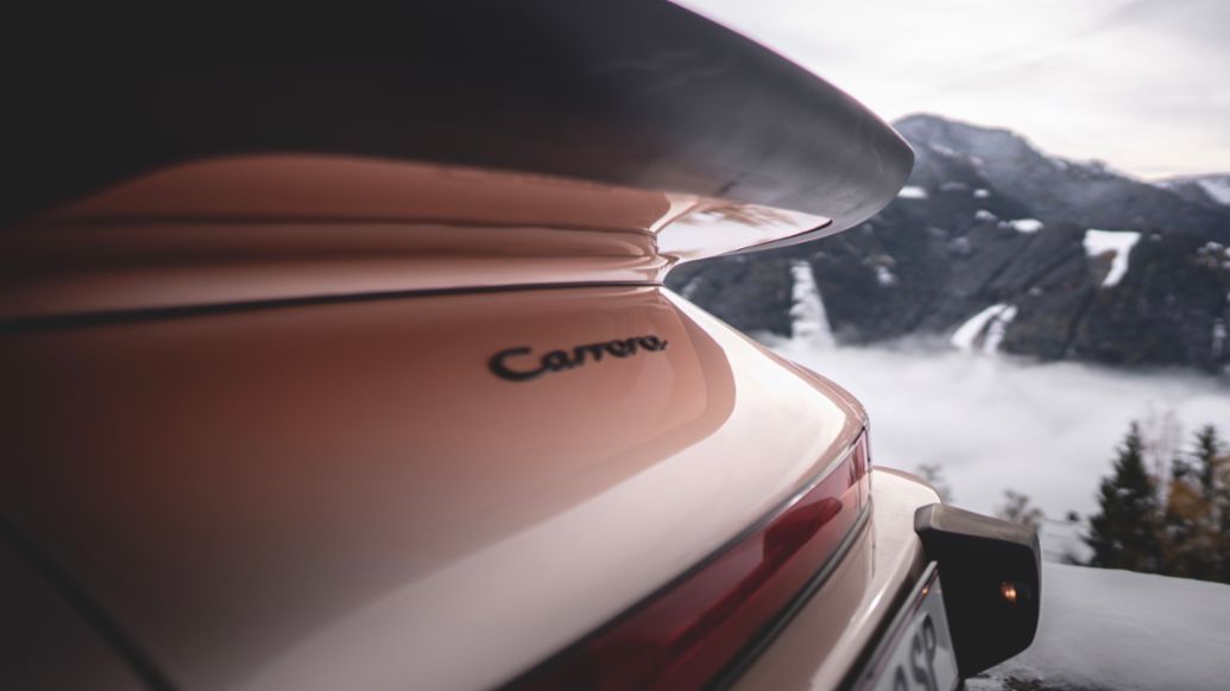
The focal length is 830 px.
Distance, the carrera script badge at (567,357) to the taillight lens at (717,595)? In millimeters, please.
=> 222 millimeters.
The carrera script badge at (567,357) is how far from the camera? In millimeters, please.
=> 665 millimeters.
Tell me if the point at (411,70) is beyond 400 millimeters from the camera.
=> Yes.
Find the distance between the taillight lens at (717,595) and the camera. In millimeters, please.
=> 653 millimeters.
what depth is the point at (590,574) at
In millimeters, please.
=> 636 millimeters.
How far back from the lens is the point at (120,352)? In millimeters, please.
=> 625 millimeters.
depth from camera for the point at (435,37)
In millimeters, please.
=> 612 millimeters.
